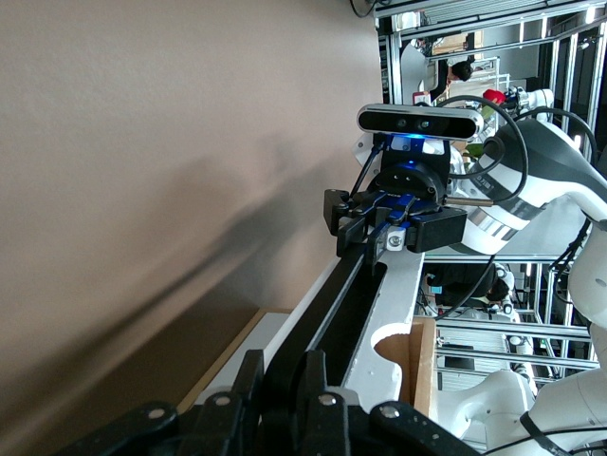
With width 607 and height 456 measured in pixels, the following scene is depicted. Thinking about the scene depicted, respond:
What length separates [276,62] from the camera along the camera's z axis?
1.705ft

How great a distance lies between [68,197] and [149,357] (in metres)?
0.143

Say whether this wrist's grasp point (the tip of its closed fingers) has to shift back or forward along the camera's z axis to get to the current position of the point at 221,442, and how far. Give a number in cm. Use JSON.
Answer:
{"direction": "back", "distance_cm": 7.3}

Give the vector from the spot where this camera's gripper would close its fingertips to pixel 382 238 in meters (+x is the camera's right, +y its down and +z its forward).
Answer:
(0.069, -0.057, 0.121)

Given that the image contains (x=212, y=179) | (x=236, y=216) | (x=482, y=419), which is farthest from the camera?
(x=482, y=419)

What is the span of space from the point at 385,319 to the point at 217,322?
0.216 m

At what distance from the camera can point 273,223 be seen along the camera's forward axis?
51.3 centimetres

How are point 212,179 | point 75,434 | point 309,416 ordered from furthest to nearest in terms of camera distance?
point 212,179 → point 75,434 → point 309,416

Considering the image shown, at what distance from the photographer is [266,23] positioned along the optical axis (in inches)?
19.39

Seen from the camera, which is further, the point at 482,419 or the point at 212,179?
the point at 482,419

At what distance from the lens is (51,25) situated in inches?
8.95

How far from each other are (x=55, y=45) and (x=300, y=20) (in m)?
0.467

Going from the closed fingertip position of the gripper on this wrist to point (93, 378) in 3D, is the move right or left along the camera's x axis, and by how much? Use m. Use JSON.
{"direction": "left", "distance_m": 0.138}

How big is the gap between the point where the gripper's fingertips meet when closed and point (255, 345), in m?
0.251

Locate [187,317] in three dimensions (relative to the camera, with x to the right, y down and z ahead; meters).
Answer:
(-0.112, 0.080, 0.344)

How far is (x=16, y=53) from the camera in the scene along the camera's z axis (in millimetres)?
209

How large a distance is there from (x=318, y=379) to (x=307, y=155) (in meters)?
0.534

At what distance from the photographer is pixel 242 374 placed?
139mm

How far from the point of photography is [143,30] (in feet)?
0.968

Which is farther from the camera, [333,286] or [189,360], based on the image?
[189,360]

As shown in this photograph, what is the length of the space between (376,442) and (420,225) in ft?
0.698

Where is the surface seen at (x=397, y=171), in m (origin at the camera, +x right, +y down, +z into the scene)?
(0.083, -0.055, 0.334)

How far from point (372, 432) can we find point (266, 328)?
13.17 inches

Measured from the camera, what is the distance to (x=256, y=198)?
0.467 m

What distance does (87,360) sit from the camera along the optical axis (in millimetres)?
249

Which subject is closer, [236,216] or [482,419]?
[236,216]

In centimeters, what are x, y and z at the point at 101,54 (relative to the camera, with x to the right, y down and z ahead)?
(-14.6, -12.6, 25.8)
